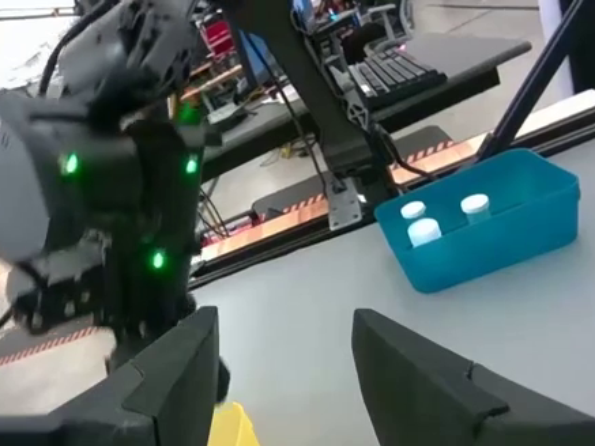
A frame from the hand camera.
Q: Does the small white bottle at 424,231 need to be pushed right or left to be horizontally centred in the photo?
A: left
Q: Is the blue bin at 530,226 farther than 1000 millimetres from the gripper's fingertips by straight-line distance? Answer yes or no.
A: no
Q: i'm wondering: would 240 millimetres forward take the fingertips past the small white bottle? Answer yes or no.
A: no
